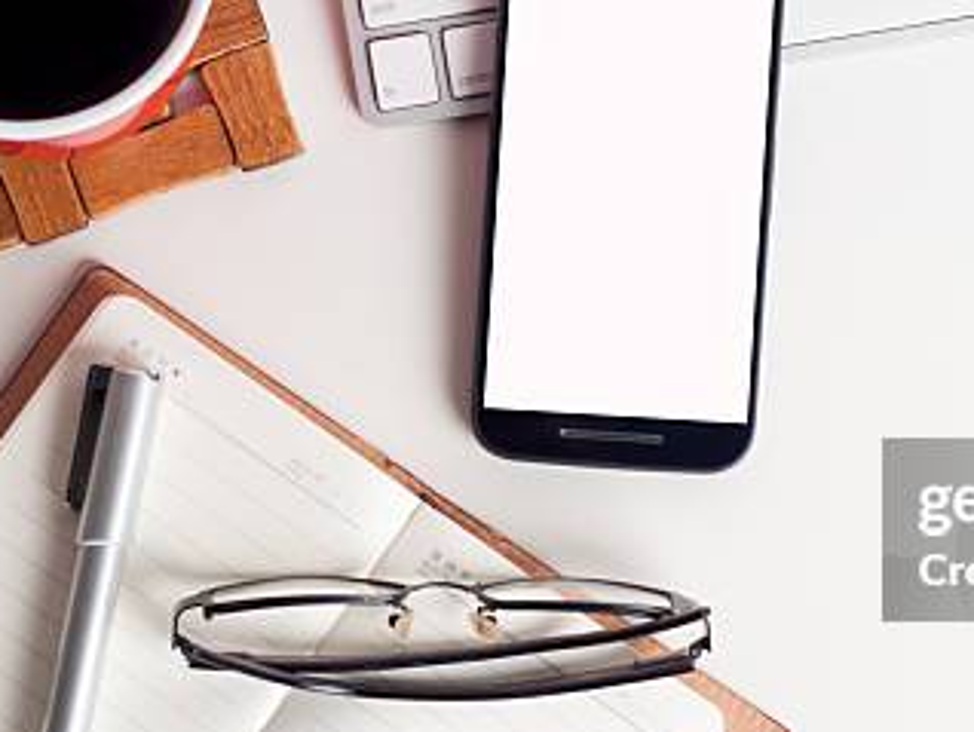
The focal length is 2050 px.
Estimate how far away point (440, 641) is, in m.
0.714
